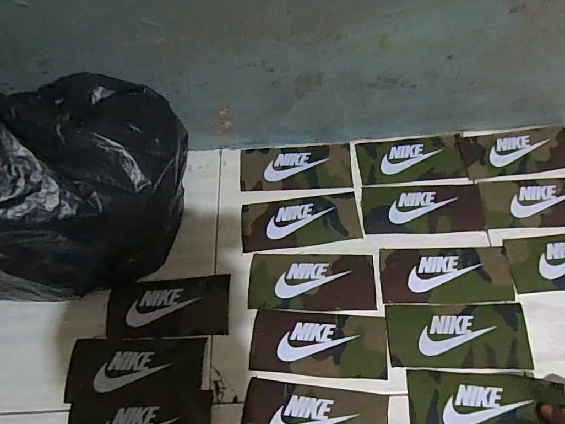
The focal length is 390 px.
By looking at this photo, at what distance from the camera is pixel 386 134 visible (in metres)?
0.636

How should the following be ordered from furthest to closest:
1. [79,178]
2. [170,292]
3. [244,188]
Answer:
[244,188], [170,292], [79,178]

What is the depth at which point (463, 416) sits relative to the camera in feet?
1.483

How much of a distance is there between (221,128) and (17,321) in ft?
1.322

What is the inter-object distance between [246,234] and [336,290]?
15.8cm

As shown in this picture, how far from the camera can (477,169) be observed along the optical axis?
0.595 m

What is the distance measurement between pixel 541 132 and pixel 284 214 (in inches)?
17.47

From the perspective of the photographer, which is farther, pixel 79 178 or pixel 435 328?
pixel 435 328

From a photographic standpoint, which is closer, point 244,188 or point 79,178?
point 79,178

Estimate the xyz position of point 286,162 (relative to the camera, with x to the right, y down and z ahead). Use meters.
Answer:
(0.006, -0.080, 0.633)

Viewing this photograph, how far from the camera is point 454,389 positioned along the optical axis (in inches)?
18.39

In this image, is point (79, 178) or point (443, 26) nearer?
point (79, 178)

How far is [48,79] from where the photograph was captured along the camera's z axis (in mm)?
523

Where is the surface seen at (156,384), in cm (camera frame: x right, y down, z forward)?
(-16.1, 22.0, 49.8)

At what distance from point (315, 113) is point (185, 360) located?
1.294 ft

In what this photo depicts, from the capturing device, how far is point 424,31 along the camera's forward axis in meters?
0.468

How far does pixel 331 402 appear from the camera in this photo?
0.474m

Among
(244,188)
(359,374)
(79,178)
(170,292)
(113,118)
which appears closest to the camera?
(79,178)

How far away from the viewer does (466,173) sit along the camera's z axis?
1.951ft

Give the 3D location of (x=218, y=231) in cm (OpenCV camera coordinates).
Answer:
(-9.6, 2.9, 58.9)

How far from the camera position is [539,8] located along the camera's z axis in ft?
1.466

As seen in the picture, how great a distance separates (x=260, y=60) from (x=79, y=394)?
48.7cm

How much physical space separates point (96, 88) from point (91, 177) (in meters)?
0.121
